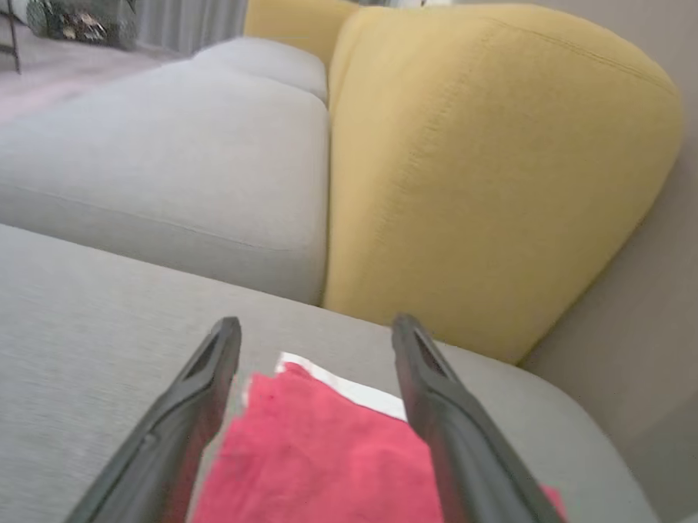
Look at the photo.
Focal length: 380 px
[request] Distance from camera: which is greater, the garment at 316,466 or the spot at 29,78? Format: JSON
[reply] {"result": "spot at 29,78"}
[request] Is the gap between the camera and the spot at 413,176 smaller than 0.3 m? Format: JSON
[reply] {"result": false}
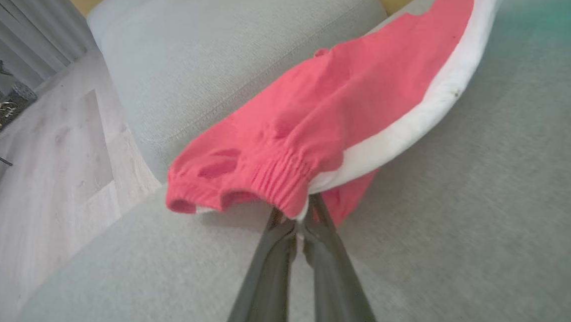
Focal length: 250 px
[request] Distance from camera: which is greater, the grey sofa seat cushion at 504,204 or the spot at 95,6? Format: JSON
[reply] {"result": "spot at 95,6"}
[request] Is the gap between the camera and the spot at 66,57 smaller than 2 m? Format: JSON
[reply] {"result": false}
